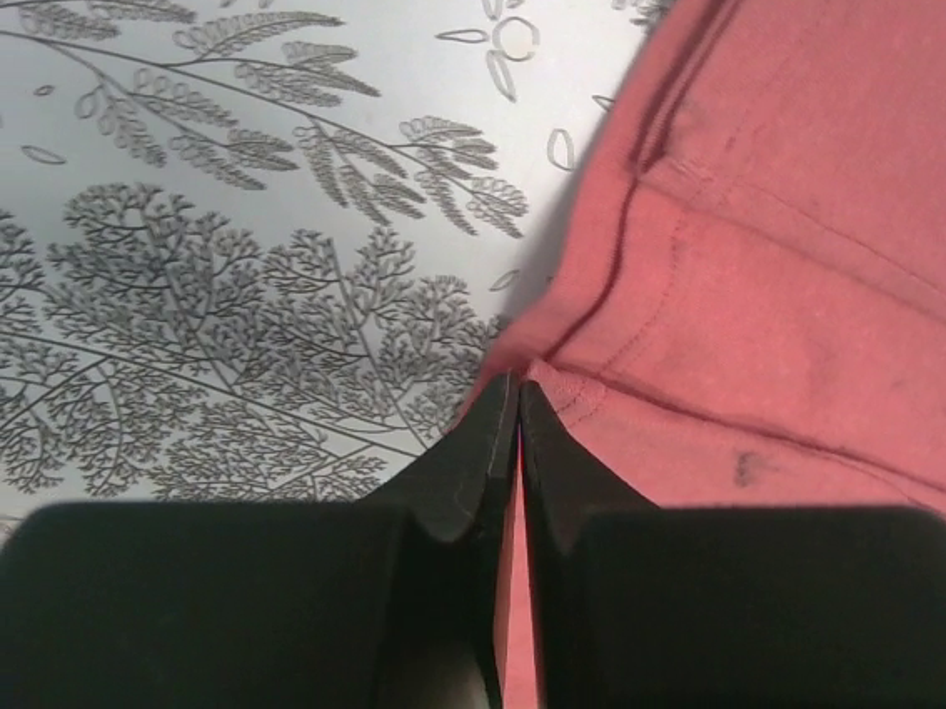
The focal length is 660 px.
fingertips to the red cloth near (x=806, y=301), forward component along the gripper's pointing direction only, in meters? 0.029
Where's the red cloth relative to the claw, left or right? right
